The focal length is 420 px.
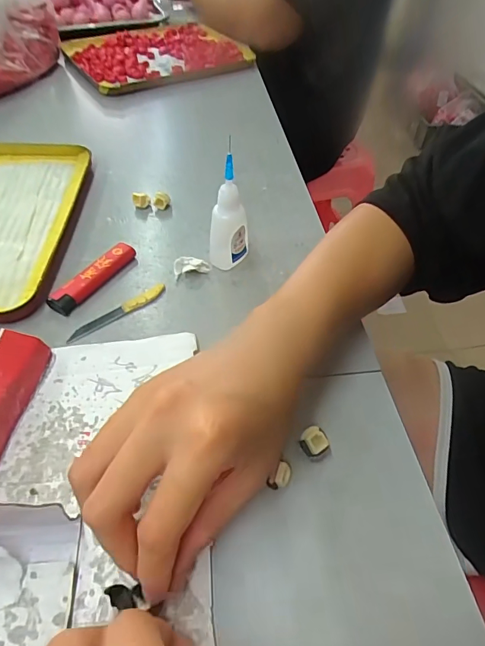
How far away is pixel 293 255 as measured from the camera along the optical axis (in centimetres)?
35.5

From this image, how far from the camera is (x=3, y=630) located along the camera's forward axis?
183 mm

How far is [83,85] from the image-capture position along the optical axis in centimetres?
58.4

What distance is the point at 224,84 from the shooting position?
24.19 inches

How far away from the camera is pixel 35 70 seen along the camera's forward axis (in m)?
0.573

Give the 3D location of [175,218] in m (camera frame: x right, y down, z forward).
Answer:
(-0.062, -0.095, 0.389)

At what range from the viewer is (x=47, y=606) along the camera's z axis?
7.45 inches

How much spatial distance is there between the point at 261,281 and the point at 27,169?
28.7cm

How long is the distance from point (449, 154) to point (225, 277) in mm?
185

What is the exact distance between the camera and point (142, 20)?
706mm

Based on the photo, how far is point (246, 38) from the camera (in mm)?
716

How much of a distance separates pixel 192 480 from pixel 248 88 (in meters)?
0.597

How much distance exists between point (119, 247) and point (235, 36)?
54.8cm

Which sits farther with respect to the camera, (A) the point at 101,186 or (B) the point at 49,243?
(A) the point at 101,186

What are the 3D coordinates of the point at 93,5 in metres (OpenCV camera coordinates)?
(-0.251, -0.536, 0.718)

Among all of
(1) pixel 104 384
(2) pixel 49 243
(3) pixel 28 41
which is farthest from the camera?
(3) pixel 28 41

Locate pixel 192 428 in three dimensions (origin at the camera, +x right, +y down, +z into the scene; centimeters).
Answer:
(-2.0, 4.2, 16.9)

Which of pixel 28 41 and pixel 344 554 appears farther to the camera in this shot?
pixel 28 41

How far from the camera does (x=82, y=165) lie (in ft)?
1.400

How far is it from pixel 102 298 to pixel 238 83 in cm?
46.1

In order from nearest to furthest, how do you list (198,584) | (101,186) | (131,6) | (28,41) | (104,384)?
(198,584) < (104,384) < (101,186) < (28,41) < (131,6)

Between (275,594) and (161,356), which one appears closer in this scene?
(275,594)

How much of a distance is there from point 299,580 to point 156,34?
30.90 inches
